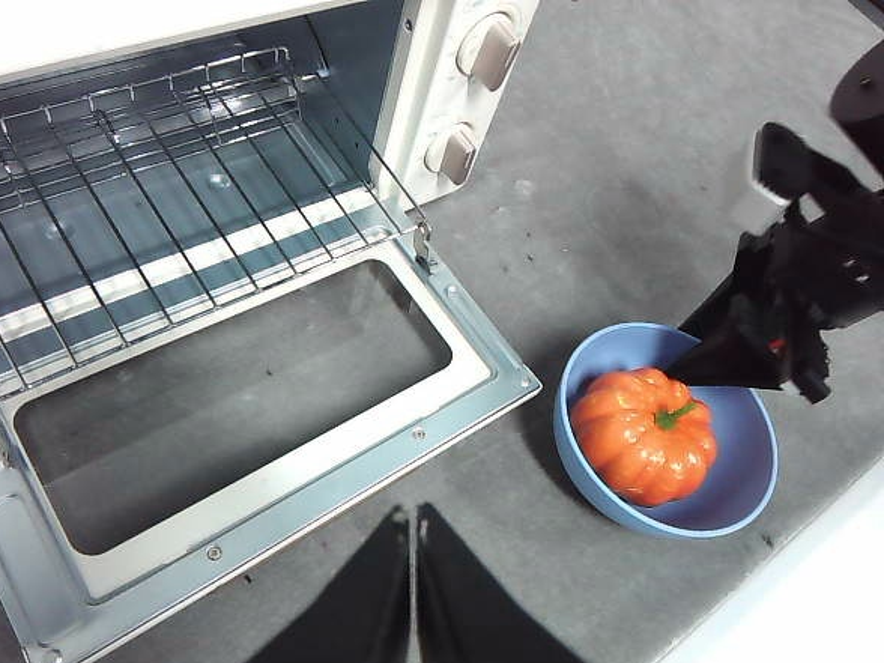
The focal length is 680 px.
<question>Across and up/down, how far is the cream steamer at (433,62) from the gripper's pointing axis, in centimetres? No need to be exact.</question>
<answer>right 1 centimetre, up 9 centimetres</answer>
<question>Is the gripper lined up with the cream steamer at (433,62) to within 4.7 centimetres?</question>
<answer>nope</answer>
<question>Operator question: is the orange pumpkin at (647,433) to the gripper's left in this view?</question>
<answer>nope</answer>
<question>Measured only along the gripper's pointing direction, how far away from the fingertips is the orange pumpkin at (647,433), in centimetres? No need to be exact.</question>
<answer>25 centimetres</answer>
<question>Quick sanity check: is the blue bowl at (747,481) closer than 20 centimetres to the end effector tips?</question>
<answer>nope</answer>
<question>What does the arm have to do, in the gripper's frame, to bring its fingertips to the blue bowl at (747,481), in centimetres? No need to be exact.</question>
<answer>right 19 centimetres, down 14 centimetres, forward 25 centimetres</answer>
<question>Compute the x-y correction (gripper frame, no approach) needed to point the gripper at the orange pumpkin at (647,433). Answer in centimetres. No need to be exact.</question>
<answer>right 13 centimetres, down 11 centimetres</answer>
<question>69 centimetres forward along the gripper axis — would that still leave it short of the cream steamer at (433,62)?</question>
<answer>nope</answer>
